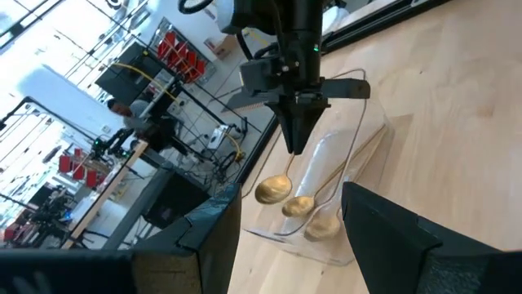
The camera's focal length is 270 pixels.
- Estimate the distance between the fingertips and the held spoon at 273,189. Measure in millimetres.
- ~225 mm.
